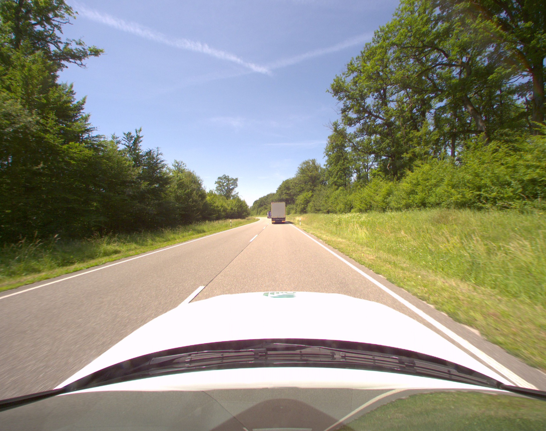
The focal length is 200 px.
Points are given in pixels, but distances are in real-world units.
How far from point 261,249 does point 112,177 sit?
13309 millimetres

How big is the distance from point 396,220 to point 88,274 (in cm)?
1495

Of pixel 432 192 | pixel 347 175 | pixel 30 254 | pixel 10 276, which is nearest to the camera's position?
pixel 10 276

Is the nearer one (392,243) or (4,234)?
(392,243)

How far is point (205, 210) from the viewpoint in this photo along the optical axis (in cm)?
3308

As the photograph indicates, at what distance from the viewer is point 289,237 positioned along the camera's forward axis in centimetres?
1375

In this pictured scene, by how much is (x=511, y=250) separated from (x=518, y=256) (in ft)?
0.53

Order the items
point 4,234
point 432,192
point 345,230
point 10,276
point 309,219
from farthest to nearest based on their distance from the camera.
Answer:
point 309,219
point 345,230
point 432,192
point 4,234
point 10,276

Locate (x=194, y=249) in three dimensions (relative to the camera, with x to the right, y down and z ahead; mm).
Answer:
(-3877, 1618, 9647)

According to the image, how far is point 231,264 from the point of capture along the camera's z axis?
21.3ft

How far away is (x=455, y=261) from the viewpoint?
537 centimetres

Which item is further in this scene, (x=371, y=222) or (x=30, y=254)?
(x=371, y=222)

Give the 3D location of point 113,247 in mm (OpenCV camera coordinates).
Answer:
(-8014, 1600, 10035)

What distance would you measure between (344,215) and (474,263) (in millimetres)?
20521

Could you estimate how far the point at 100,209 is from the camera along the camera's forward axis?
1531 cm

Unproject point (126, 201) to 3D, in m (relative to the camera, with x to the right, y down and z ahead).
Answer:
(-12.53, -1.07, 17.03)

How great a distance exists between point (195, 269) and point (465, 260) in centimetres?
720

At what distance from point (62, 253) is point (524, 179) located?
17522 mm

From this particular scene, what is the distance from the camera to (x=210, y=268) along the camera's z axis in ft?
19.5

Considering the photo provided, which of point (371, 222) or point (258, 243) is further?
point (371, 222)

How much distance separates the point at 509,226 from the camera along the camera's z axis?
22.0 feet

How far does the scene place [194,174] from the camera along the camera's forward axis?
107 feet

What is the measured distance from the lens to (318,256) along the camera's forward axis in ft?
24.1
